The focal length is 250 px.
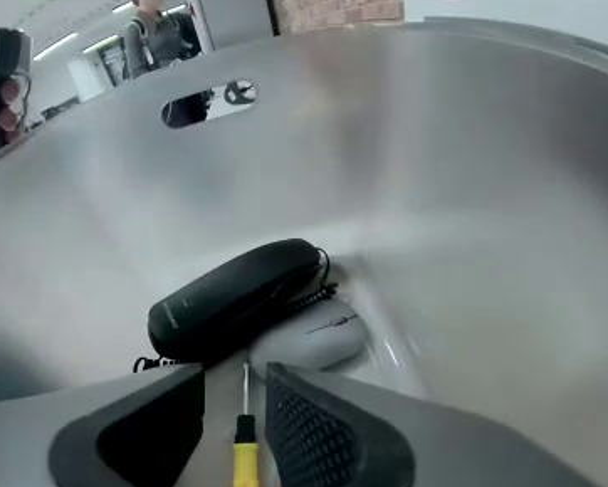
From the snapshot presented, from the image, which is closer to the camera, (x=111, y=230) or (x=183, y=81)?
(x=183, y=81)

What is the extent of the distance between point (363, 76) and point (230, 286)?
20.6 cm

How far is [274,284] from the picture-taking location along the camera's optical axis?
0.764 feet

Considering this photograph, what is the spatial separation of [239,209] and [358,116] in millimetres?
141

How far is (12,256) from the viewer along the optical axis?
3.35 inches

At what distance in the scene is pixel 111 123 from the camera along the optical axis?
15.5 centimetres

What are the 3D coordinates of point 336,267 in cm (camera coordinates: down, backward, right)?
(2.7, -29.0, 3.7)

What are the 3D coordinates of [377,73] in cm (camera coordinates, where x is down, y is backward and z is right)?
(-11.7, -16.2, 5.6)

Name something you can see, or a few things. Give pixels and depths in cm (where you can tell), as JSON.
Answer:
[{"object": "grey metal box", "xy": [503, 195]}, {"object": "black oblong case", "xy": [234, 294], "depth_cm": 21.7}]

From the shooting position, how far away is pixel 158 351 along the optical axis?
185 mm

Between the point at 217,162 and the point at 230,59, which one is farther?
the point at 217,162

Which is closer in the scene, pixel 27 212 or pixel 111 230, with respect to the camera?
pixel 27 212

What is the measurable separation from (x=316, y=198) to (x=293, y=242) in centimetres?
5.3

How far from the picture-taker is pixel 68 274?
0.433 feet

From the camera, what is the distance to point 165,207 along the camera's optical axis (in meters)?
0.217

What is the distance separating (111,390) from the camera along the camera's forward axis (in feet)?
0.191

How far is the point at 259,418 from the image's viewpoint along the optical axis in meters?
0.193

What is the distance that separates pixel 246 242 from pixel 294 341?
0.389 ft
